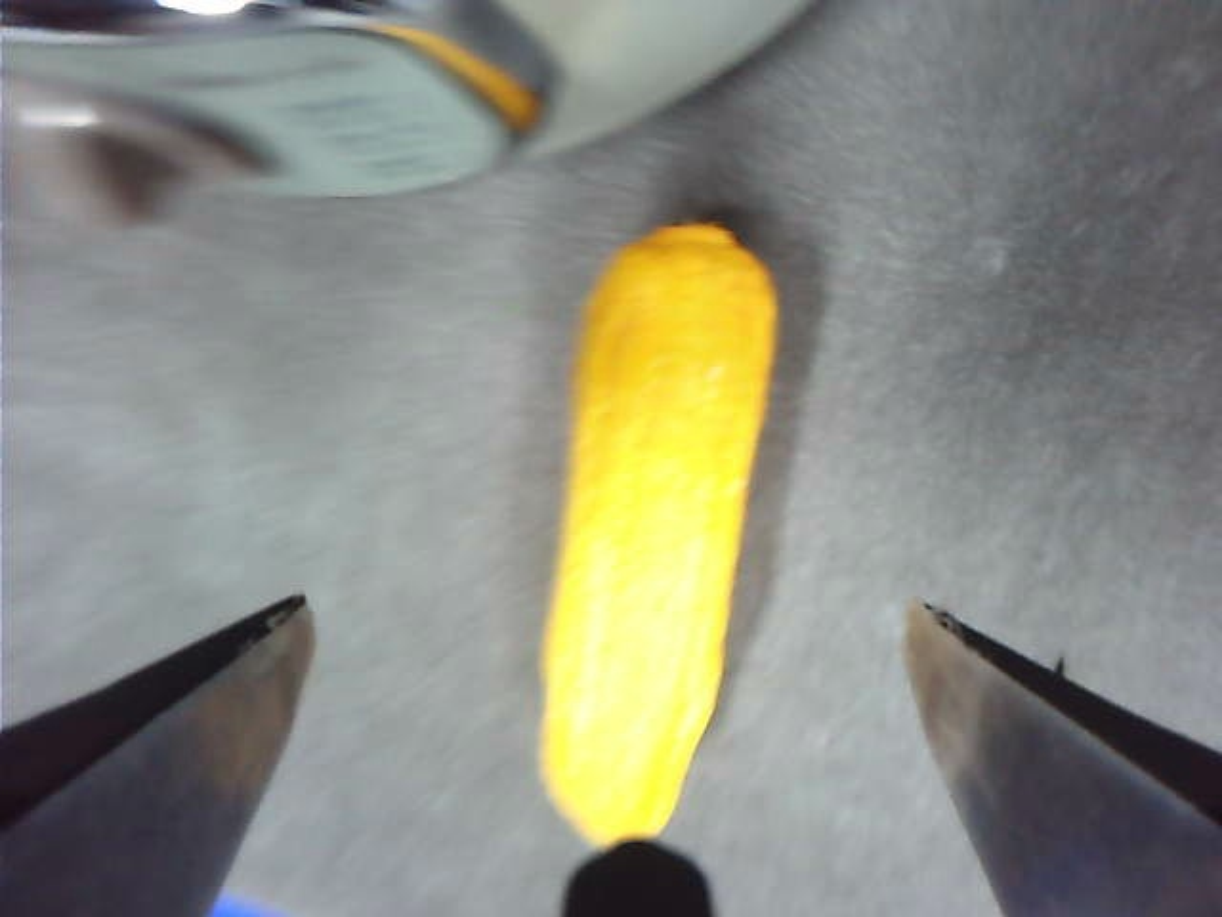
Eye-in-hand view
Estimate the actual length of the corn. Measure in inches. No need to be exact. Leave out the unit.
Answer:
5
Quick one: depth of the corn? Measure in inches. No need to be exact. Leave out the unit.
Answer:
7
